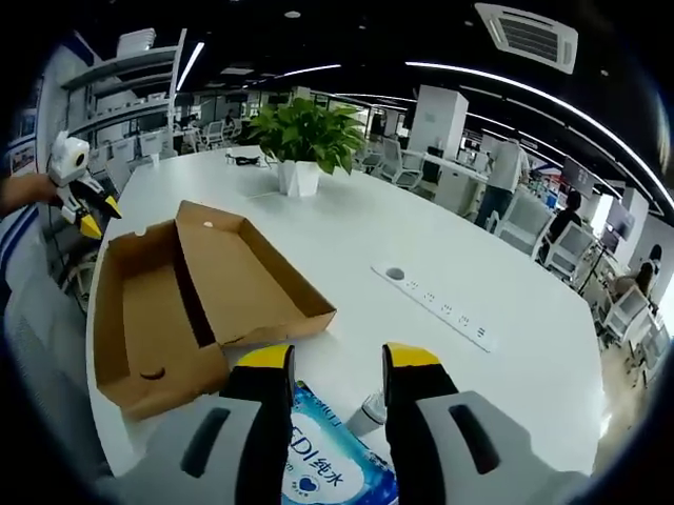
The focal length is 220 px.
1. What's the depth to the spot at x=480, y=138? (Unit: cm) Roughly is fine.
That's 485 cm.
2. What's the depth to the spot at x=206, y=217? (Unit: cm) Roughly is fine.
That's 38 cm.
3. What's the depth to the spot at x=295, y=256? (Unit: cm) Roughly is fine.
That's 45 cm.
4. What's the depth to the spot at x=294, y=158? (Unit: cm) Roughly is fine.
That's 62 cm.
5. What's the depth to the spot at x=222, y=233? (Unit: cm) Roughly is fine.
That's 41 cm.
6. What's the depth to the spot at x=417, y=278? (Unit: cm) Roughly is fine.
That's 44 cm.
